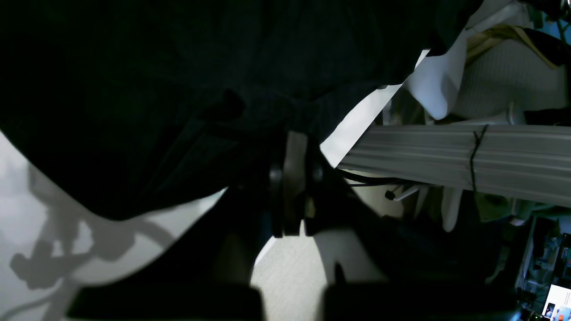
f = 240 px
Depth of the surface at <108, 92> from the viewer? It's about 17.9 cm away.
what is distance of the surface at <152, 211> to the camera 19.8 cm from the camera.
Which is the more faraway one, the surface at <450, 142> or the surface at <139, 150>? Farther: the surface at <450, 142>
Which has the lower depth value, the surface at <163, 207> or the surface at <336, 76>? That's the surface at <163, 207>.
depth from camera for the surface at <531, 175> 25.3 cm, roughly.
